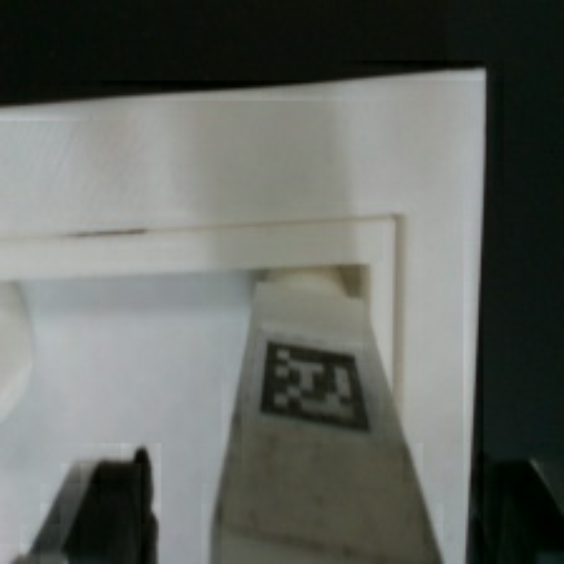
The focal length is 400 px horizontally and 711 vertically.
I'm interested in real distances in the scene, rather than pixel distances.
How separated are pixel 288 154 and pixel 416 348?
49 mm

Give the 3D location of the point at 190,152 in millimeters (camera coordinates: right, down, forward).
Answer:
(-26, -19, 108)

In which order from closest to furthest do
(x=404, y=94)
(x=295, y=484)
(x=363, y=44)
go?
(x=295, y=484) → (x=404, y=94) → (x=363, y=44)

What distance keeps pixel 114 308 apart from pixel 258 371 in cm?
8.2

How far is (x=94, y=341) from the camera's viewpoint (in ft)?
0.472

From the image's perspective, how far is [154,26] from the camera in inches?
5.08

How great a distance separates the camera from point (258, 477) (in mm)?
61

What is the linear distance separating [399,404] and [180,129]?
76 millimetres

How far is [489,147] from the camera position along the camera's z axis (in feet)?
0.435

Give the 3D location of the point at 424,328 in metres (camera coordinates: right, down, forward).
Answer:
(0.040, 0.008, 0.114)

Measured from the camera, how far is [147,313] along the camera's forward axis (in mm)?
142

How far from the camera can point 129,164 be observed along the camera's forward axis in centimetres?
10.9

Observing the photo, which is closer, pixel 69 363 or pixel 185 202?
pixel 185 202

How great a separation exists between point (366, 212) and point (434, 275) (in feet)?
0.072

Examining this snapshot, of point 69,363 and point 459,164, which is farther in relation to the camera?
point 69,363

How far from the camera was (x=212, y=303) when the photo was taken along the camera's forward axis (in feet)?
0.462

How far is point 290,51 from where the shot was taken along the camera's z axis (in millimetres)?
129

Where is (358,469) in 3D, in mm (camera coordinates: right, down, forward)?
(12, 17, 64)

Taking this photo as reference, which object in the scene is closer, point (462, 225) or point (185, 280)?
point (462, 225)

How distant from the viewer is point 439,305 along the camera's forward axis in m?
0.113

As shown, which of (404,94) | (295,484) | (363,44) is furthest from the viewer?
(363,44)

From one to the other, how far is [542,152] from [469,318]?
0.159 ft

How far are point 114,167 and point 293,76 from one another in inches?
2.26
